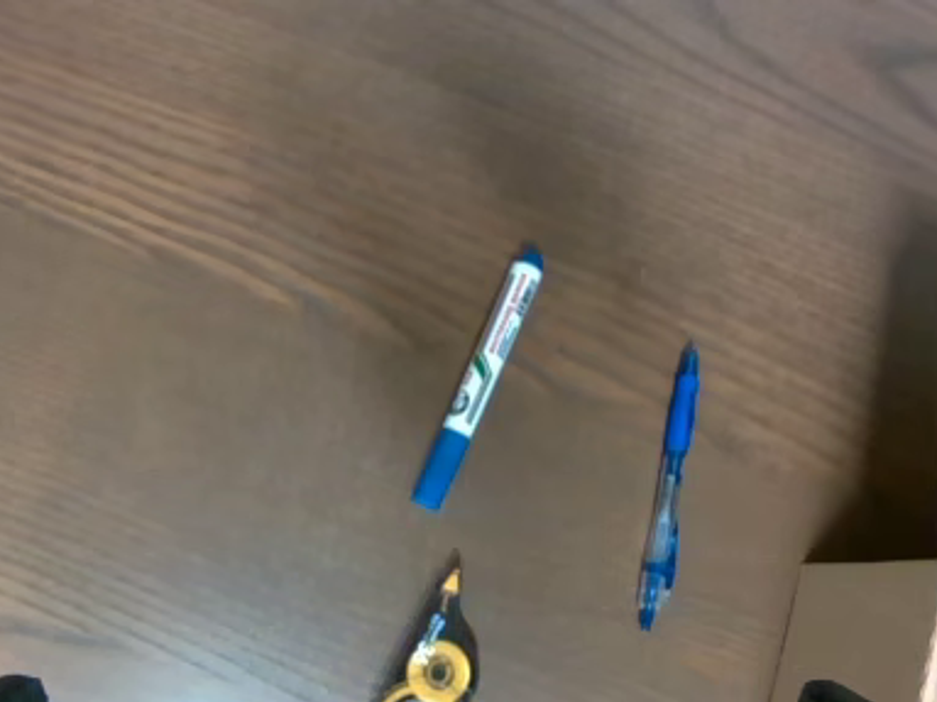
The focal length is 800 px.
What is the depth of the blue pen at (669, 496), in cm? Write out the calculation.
True span ≈ 14.8 cm
Opposite edges: (650, 630), (691, 342)
Span in the image = √((691 - 650)² + (630 - 342)²) = 291 px
Depth = focal length × true span / span in the image = 800 × 14.8 / 291 = 40.7 cm
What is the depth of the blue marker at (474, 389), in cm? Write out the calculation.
True span ≈ 14.0 cm
Opposite edges: (425, 504), (535, 251)
Span in the image = √((535 - 425)² + (504 - 251)²) = 276 px
Depth = focal length × true span / span in the image = 800 × 14.0 / 276 = 40.6 cm
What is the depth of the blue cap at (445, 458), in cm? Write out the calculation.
True span ≈ 3.8 cm
Opposite edges: (424, 504), (457, 433)
Span in the image = √((457 - 424)² + (504 - 433)²) = 78 px
Depth = focal length × true span / span in the image = 800 × 3.8 / 78 = 39.0 cm
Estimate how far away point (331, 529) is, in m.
0.383
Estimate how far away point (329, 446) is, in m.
0.389
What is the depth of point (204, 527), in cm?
37.8
